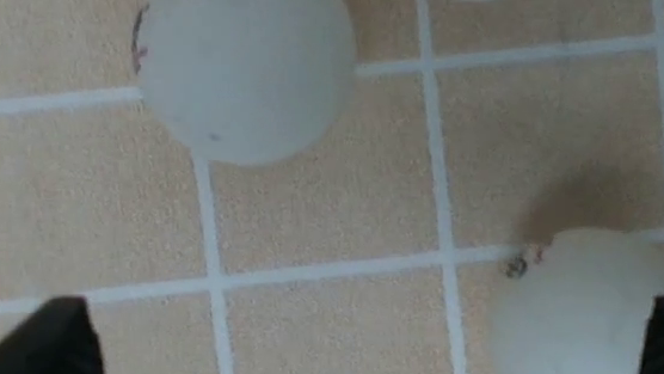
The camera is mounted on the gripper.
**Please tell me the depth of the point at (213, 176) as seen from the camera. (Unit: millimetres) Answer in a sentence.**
The point at (213, 176) sits about 216 mm away.

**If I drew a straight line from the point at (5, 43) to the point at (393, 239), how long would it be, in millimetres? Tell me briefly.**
About 86 mm.

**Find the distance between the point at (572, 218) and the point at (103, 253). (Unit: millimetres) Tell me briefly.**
~95 mm

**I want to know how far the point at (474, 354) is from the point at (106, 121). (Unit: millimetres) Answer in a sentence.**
The distance is about 88 mm.

